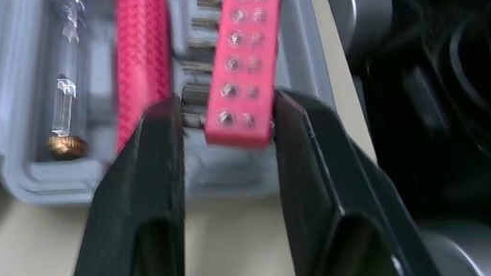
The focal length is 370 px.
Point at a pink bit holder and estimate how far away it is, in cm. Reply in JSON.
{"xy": [242, 62], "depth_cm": 9.7}
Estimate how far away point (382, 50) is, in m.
0.302
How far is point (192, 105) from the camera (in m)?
0.101
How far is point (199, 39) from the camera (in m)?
0.114
